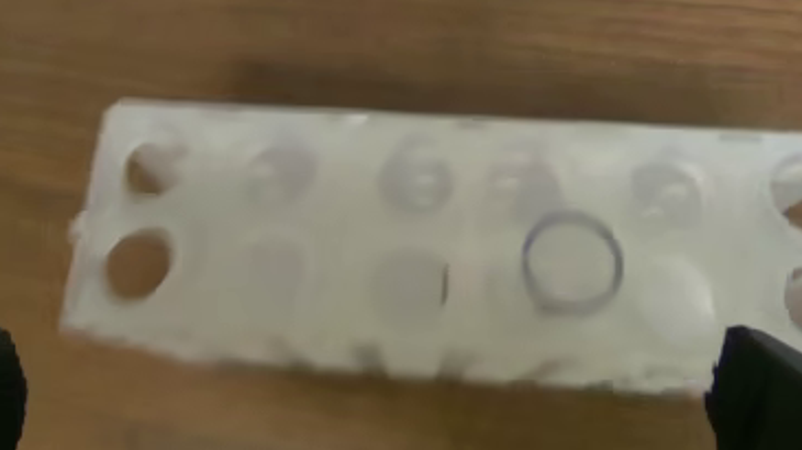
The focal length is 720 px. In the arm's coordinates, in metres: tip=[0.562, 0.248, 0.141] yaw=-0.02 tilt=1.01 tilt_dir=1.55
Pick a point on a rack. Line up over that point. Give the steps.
Rack: pixel (477, 275)
Going straight down, the gripper lands at: (399, 421)
Gap right in the picture ≈ 0.020 m
Gap up in the picture ≈ 0.027 m
Picture right, in the arm's axes = (cos(yaw), sin(yaw)) = (cos(-0.02), sin(-0.02)) = (1.000, -0.020)
Picture up, in the arm's axes = (-sin(yaw), cos(yaw)) = (0.020, 1.000)
Move = gap right × picture right + gap up × picture up = 0.020 × (1.000, -0.020) + 0.027 × (0.020, 1.000) = (0.021, 0.027) m
Goal = tip + move = (0.562, 0.248) + (0.021, 0.027) = (0.583, 0.275) m
Distance to move = √(0.021² + 0.027²) = 0.034 m
Lined up to begin with (within 0.02 m)? 0.034 ≥ 0.02, so no
